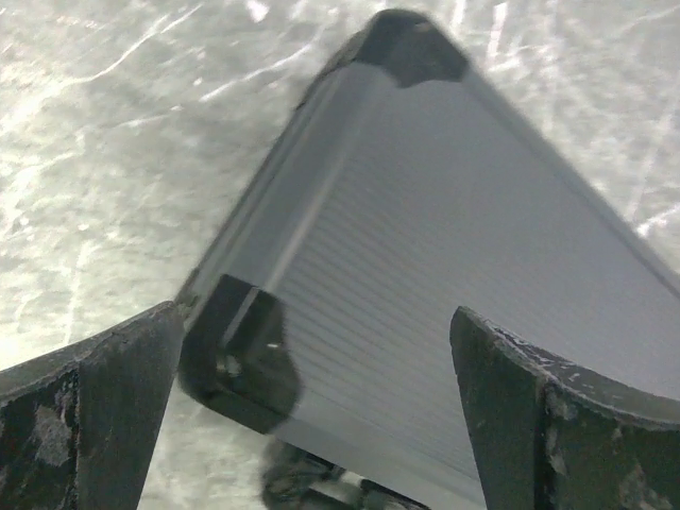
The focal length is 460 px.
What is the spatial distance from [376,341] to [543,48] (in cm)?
32.8

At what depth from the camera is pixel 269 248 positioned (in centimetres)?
18.6

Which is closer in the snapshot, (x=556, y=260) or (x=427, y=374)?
(x=427, y=374)

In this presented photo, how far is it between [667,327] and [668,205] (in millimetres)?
232

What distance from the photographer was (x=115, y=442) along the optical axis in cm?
10.1

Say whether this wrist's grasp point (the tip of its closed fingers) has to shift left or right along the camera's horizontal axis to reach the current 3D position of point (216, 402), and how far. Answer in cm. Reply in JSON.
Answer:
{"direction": "left", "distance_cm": 4.0}

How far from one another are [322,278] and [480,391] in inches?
3.56

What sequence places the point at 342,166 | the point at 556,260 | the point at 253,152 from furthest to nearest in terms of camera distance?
the point at 253,152, the point at 556,260, the point at 342,166

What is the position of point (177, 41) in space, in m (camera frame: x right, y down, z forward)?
(-0.093, -0.123, 0.262)

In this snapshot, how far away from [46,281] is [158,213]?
0.066 meters

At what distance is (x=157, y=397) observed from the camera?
0.125m

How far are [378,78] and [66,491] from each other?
190 mm

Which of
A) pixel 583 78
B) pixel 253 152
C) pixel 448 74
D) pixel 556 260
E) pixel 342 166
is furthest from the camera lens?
pixel 583 78

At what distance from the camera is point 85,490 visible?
90 millimetres

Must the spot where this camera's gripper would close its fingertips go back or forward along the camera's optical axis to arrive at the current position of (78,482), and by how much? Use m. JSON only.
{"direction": "back", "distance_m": 0.062}

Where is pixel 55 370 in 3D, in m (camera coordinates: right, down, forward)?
(-0.055, 0.022, 0.086)

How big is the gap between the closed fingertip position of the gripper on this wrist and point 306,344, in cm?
4.3

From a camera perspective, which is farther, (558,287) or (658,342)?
(658,342)

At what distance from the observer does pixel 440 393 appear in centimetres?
21.8

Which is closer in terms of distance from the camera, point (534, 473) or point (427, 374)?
point (534, 473)

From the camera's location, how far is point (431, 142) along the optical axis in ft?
0.721

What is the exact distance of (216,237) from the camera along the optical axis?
0.269 meters

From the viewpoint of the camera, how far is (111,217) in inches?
9.65

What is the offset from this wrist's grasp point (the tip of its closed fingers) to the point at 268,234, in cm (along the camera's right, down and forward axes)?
(-2.1, -2.7, 4.0)

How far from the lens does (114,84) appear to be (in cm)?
24.7

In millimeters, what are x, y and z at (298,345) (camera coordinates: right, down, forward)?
(-17, 37, 186)

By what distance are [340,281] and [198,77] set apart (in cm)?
15.8
